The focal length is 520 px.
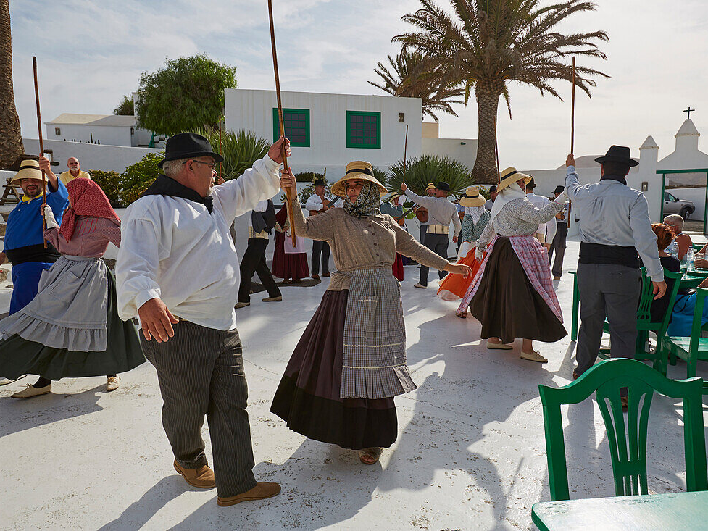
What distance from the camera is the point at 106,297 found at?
4.01 meters

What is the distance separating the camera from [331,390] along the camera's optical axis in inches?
115

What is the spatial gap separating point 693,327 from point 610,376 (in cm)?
251

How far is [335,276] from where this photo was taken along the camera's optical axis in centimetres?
319

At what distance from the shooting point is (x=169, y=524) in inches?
97.8

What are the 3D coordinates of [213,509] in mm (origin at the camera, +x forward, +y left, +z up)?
(2598, 698, -1215)

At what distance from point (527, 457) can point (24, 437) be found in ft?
10.5

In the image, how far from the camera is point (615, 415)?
1572mm

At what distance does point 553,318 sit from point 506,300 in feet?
1.49

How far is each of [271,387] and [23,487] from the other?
6.04 feet

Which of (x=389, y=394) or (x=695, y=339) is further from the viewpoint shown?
(x=695, y=339)

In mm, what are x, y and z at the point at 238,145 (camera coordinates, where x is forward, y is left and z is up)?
(12218, 2695, 2820)

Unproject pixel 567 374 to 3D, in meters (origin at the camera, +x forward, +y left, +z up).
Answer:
(4.60, -1.92, -0.98)

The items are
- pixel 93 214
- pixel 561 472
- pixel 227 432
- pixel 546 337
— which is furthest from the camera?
pixel 546 337

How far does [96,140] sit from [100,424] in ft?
118

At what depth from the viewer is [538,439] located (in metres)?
3.32

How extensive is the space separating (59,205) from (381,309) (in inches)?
122

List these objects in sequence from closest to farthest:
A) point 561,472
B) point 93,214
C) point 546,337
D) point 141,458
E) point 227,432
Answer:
point 561,472 → point 227,432 → point 141,458 → point 93,214 → point 546,337

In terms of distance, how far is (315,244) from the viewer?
1022 cm

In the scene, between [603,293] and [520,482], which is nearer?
[520,482]

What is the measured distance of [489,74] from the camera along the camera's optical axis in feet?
59.3

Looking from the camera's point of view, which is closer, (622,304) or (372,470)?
(372,470)

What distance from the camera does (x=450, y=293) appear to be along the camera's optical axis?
7238mm
